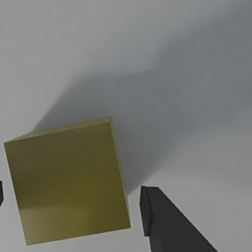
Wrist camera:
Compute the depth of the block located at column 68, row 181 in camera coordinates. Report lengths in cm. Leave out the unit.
11.5
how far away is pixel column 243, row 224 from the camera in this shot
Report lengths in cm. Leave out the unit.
15.8
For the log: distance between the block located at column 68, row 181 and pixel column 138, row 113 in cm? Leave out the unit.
5.1
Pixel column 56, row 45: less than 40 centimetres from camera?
yes
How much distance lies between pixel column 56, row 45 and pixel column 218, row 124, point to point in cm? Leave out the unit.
8.1
